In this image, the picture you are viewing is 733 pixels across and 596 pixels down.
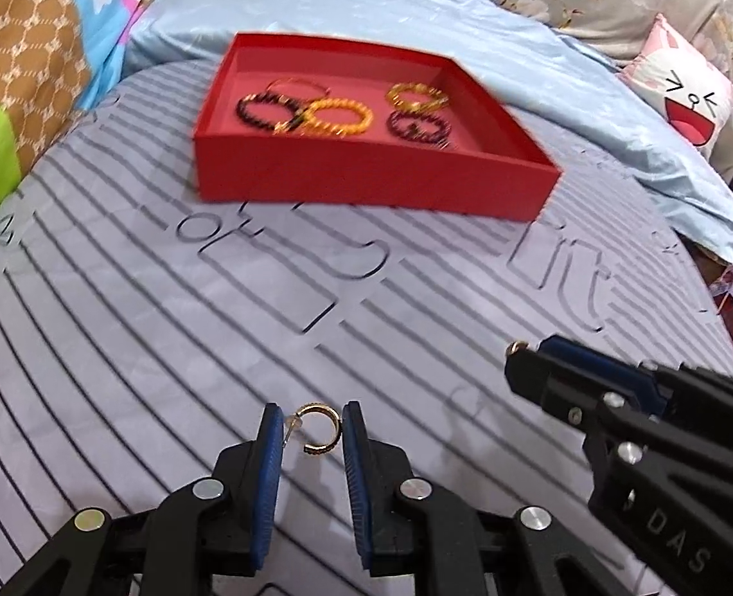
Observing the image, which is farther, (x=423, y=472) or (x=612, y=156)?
(x=612, y=156)

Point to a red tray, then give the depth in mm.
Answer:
[374, 186], 236 mm

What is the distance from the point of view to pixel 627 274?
0.280m

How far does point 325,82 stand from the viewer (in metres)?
0.369

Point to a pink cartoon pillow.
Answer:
[689, 85]

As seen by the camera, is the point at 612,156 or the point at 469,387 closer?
the point at 469,387

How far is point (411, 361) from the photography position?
0.617 ft

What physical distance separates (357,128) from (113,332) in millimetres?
244

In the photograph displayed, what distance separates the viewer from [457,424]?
17.3 centimetres

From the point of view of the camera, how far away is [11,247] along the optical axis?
168 millimetres

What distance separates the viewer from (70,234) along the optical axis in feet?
0.611

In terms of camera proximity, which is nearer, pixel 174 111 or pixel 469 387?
pixel 469 387

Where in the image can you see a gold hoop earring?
[320, 428]

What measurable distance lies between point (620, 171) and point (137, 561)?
594 millimetres

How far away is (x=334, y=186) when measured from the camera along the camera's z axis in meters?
0.232

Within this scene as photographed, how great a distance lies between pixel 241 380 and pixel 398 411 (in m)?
0.071

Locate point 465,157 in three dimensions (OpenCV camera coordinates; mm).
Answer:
(62, -85, 225)

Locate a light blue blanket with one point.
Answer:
[567, 80]

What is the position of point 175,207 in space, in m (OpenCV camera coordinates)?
(-0.115, -0.056, 0.217)

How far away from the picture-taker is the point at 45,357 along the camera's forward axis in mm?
141

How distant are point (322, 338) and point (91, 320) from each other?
0.116 m
